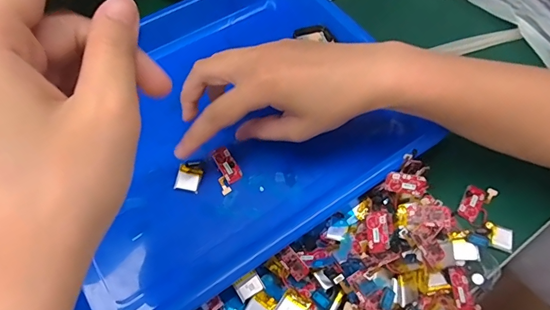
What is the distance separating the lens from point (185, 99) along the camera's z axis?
0.299 metres

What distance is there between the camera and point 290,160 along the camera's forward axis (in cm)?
33.4

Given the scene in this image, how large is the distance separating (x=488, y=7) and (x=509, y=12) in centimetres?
2.1

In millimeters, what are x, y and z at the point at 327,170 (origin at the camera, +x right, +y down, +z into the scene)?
(42, 12, 332)

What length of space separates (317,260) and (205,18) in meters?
0.265

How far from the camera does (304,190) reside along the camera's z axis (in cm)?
32.5

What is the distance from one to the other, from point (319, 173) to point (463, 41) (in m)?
0.221

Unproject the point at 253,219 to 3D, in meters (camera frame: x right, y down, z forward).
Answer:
(-0.017, 0.049, 0.314)

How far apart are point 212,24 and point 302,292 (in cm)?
27.6

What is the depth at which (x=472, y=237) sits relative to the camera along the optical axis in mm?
304

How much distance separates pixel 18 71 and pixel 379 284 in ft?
0.798

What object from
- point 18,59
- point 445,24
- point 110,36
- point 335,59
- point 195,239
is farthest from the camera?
point 445,24

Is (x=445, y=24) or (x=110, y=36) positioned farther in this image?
(x=445, y=24)

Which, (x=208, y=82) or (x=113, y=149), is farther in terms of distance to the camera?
(x=208, y=82)

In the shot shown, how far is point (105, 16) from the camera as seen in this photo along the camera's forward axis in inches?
5.85

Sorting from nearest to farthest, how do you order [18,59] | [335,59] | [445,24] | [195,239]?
[18,59], [335,59], [195,239], [445,24]

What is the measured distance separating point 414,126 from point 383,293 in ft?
0.426

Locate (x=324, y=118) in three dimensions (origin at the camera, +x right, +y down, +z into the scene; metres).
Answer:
(0.033, -0.025, 0.279)

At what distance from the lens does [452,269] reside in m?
0.304

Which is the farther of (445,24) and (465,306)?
(445,24)

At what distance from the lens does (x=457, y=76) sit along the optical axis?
0.272 m

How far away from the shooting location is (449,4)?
44.6cm

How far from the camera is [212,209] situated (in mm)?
312
